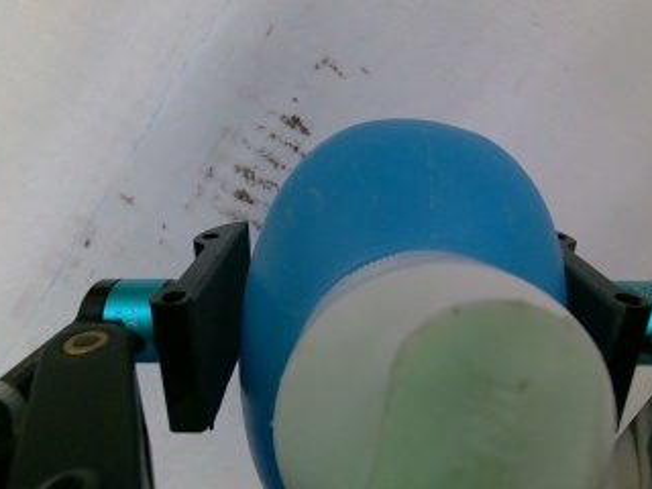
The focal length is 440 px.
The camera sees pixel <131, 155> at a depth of 22.6 cm.
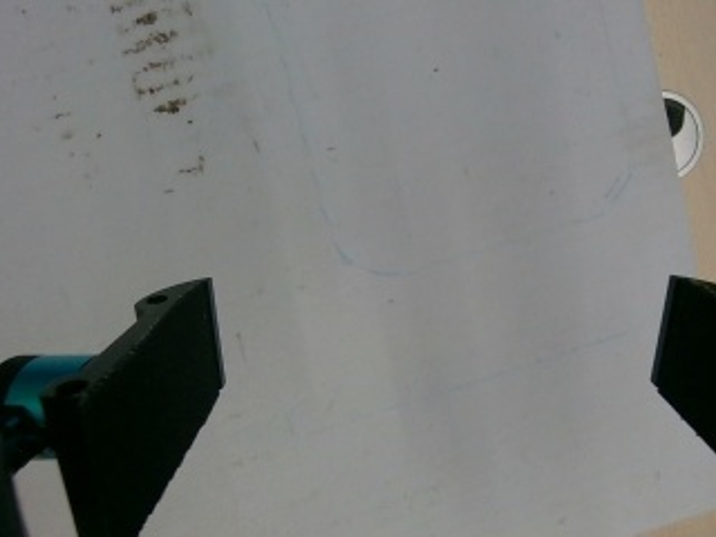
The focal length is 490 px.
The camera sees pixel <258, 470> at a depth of 26.8 cm.
